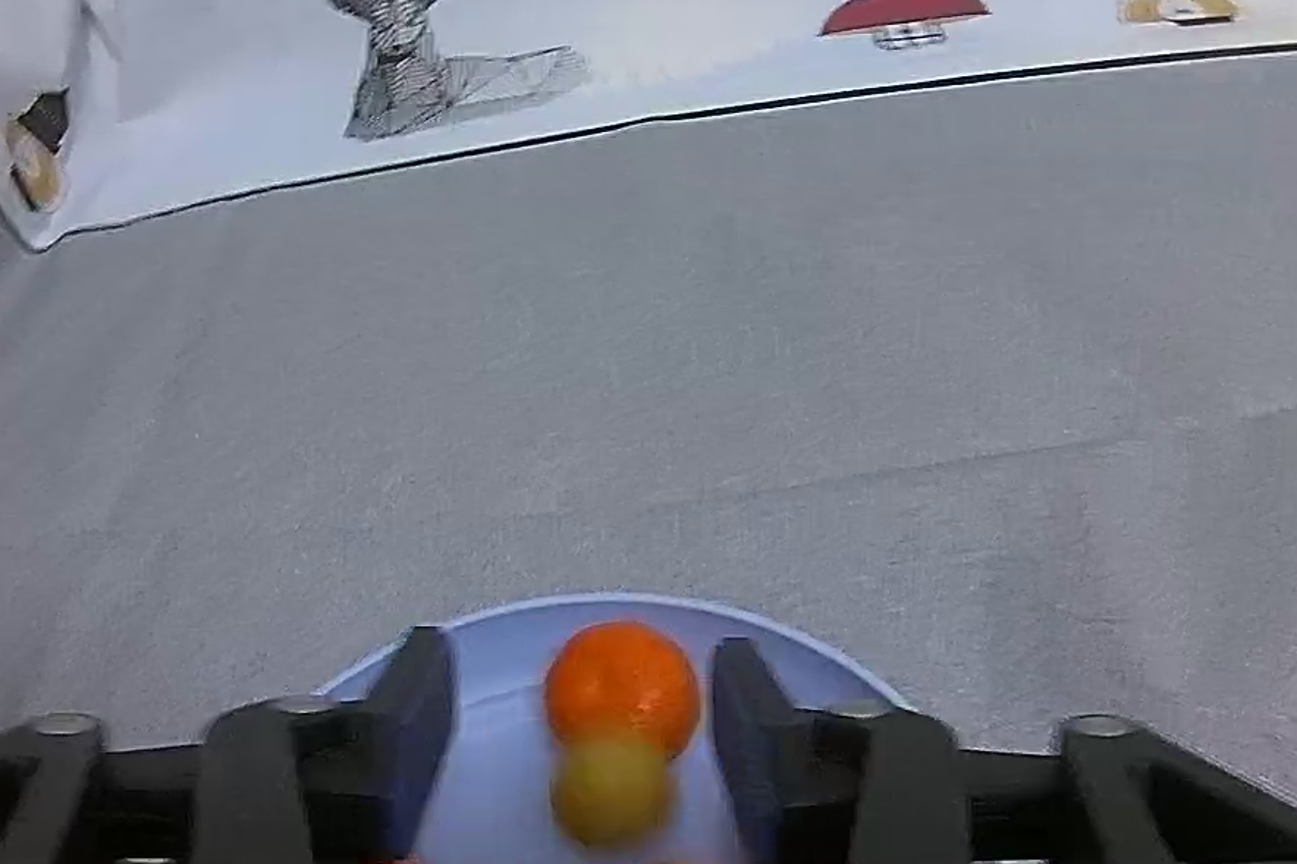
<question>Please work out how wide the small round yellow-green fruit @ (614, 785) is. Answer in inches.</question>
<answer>1.1 in or so.</answer>
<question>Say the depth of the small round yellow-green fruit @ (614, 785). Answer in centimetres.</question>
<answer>It's 24.2 cm away.</answer>
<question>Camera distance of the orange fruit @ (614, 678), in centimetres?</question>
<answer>Approximately 25.4 cm.</answer>
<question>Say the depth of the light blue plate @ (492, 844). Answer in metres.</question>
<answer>Close to 0.258 m.</answer>
